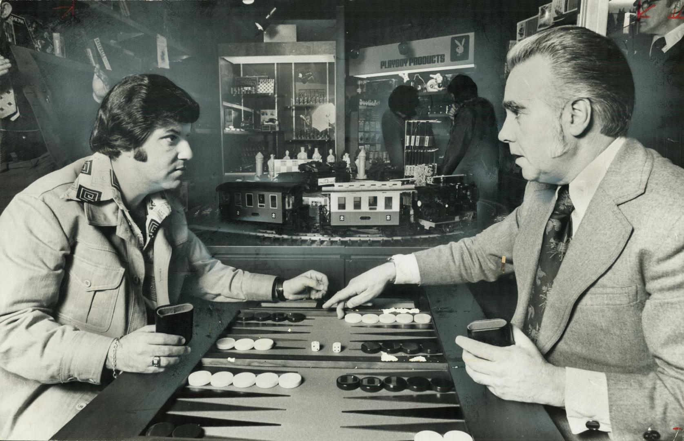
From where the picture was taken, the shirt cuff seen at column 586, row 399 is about 0.796 metres away.
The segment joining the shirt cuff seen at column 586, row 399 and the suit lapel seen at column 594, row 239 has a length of 0.257 metres.
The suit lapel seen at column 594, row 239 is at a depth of 0.895 metres.
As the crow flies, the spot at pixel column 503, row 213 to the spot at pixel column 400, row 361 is 0.450 metres.
